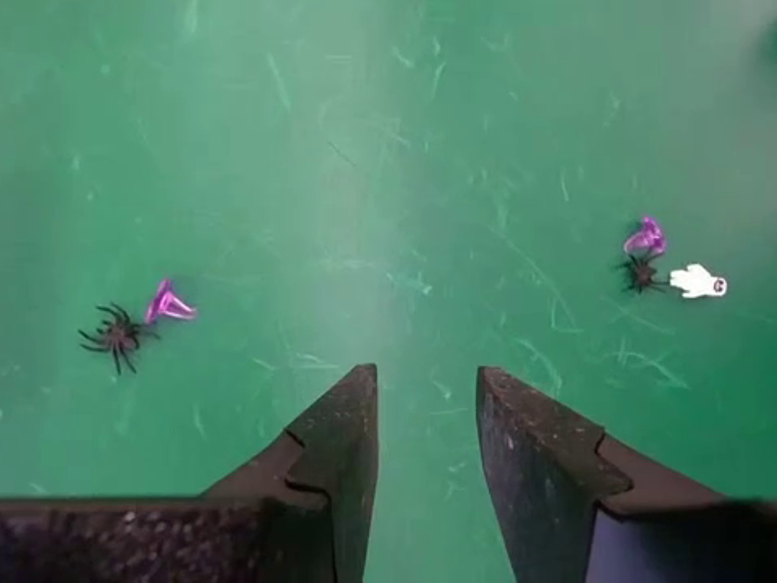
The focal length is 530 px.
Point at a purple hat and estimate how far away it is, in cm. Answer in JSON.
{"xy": [167, 303], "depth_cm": 25.9}
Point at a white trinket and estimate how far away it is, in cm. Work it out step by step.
Pixel: (698, 282)
Edge pixels: (669, 281), (726, 281)
Span in pixels = 726 - 669 = 57 px
Actual span ≈ 3.8 cm
Distance from the camera = focal length · actual span / span in pixels = 530 · 3.8 / 57 = 35.3 cm
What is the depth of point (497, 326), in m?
0.301
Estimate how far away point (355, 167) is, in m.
0.290
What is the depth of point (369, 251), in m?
0.287
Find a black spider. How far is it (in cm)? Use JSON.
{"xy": [112, 337], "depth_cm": 25.1}
